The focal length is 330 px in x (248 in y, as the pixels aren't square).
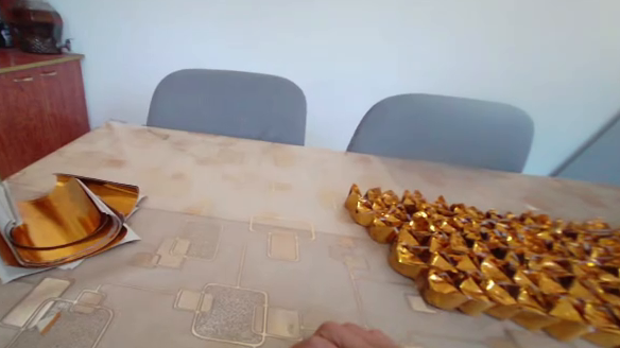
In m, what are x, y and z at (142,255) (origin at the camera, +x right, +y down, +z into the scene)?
(-0.185, 0.121, 0.331)

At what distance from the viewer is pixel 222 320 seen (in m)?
0.28

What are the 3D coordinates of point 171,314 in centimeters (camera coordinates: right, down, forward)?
(-12.4, 17.1, 27.1)

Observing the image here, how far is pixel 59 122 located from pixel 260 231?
1529 mm

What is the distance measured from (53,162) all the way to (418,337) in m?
0.59

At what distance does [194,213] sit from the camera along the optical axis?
0.44 meters

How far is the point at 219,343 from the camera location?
0.842 ft

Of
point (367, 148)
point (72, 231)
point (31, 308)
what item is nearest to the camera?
point (31, 308)

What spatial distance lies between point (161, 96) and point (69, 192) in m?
0.54

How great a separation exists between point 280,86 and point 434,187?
48.4 cm

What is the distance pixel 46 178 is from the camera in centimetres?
43.2

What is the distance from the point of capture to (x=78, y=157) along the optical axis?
518 mm

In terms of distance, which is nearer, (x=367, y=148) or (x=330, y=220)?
(x=330, y=220)

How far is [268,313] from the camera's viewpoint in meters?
0.30

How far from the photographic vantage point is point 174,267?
32.8cm

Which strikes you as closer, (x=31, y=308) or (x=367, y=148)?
(x=31, y=308)

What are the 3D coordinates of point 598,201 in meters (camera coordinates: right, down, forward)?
(0.526, 0.079, 0.808)

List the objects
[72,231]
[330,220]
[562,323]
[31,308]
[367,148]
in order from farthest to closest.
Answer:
[367,148], [330,220], [562,323], [72,231], [31,308]

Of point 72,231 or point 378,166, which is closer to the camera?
point 72,231

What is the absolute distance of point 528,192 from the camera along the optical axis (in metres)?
0.80

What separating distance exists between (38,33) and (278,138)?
4.283 feet

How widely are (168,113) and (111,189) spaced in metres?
0.48

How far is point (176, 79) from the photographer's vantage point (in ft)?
2.67
